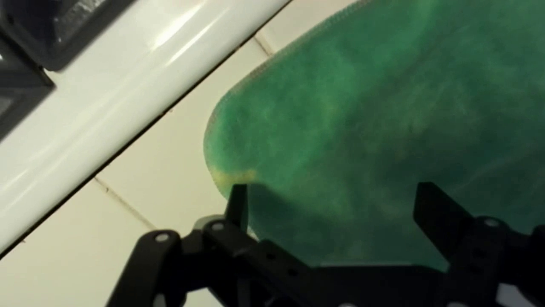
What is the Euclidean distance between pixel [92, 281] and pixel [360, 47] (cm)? Somewhere around 20.0cm.
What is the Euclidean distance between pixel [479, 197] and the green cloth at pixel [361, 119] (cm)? Somewhere around 9.0cm.
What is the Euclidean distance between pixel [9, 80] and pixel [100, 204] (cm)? Somewhere around 7.3cm.
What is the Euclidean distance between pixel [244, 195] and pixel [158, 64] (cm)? Somewhere around 7.8cm.
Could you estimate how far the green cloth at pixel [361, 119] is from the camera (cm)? 16.1cm or so.
